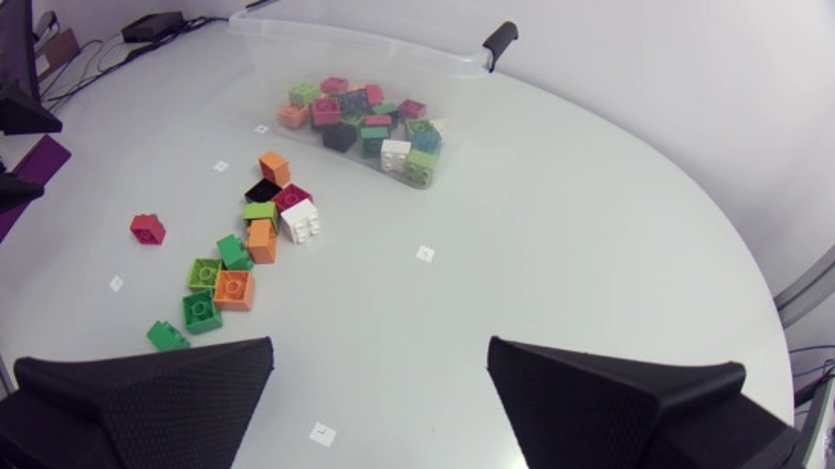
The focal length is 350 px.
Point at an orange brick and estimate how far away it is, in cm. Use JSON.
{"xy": [261, 236], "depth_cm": 31.1}
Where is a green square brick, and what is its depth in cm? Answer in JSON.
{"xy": [206, 266], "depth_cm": 31.4}
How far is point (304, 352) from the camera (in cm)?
28.7
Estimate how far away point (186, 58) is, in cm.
60.3
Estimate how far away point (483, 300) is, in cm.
32.1
